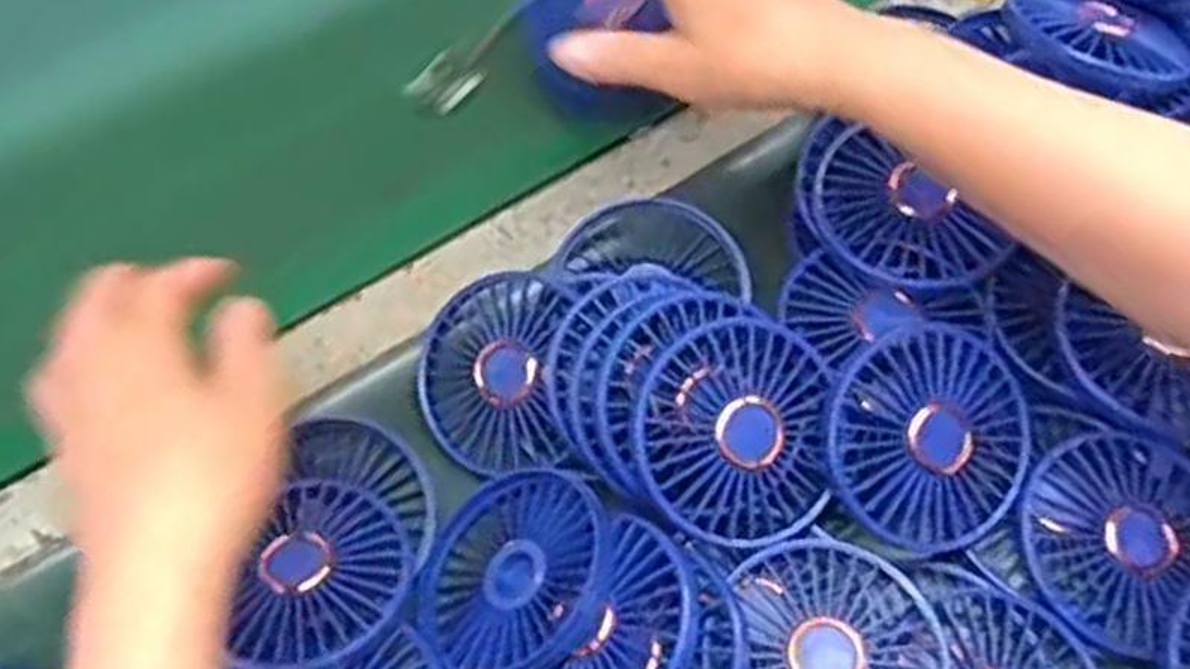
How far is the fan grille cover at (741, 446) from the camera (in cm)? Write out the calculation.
Endpoints: (744, 314), (743, 550)
Real size ≈ 9.2 cm
Size in pixels = √((744 - 743)² + (550 - 314)²) = 236 px
Focal length ≈ 1160 px
Distance = focal length × real size / size in pixels = 1160 × 9.2 / 236 = 45.2 cm
